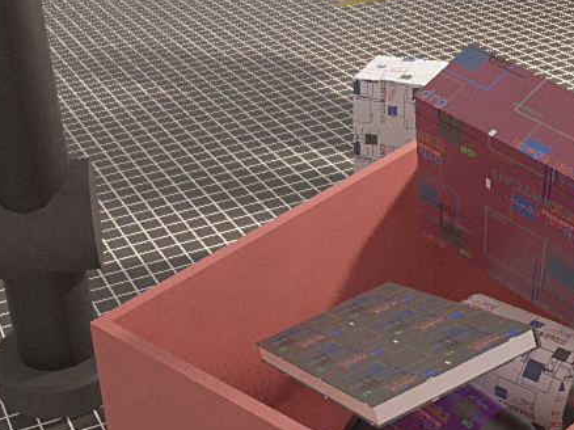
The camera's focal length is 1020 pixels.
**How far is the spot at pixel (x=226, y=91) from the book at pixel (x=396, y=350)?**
912 millimeters

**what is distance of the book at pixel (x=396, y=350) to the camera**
661 millimeters

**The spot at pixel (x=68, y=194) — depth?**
786 millimeters

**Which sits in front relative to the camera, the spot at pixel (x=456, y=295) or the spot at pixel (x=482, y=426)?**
the spot at pixel (x=482, y=426)

